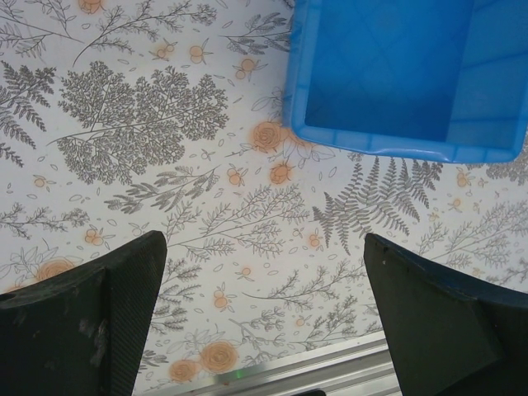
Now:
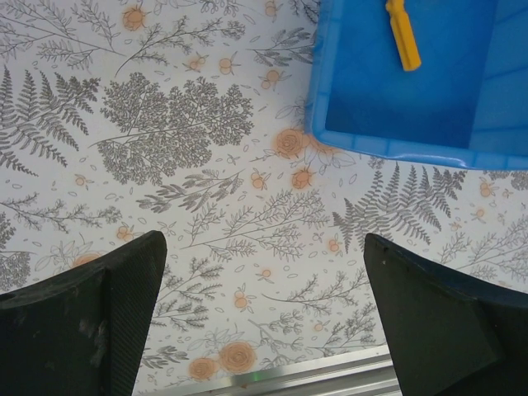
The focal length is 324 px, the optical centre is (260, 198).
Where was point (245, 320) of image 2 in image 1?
[226, 319]
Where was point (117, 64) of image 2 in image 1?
[75, 52]
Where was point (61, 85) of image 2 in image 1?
[10, 75]
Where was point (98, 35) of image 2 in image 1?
[50, 19]
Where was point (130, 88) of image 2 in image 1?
[91, 79]
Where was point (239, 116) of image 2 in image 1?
[213, 109]
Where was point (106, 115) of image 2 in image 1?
[66, 109]
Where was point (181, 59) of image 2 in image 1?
[148, 47]
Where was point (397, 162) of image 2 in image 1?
[377, 155]
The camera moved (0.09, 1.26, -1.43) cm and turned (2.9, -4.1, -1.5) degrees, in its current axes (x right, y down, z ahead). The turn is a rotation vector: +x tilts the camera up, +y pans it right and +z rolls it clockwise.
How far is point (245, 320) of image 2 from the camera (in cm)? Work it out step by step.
Match in image 1: (226, 319)
Lens distortion: small
With the camera's turn undone = (226, 319) rotated by (-2.9, 4.1, 1.5) degrees = (245, 337)
Shift in y = 337 - 320 = 17 px
Pixels from centre = 337 - 198 = 139 px
Depth = (focal length * move down - pixels from centre * move ahead) / shift = (324 * 1.26 - 139 * (-1.43)) / 17 = (408.24 - (-198.77)) / 17 = 607.01 / 17 = 35.7 cm
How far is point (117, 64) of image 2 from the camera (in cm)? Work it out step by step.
Match in image 1: (75, 52)
Lens distortion: small
With the camera's turn undone = (75, 52) rotated by (-2.9, 4.1, 1.5) degrees = (111, 72)
Shift in y = 72 - 64 = 8 px, too small to triangulate
Depth by eye ~ 30.3 cm
